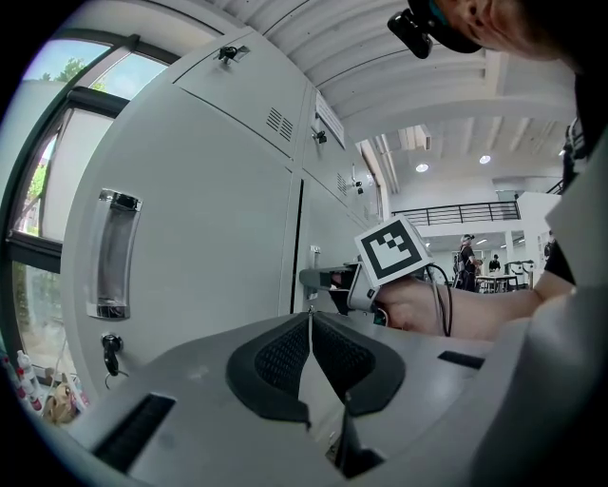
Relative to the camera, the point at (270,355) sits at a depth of 6 cm.
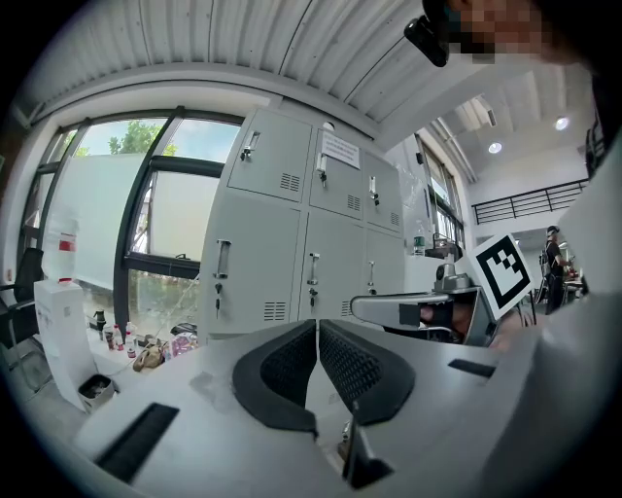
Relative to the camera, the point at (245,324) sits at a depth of 39 cm.
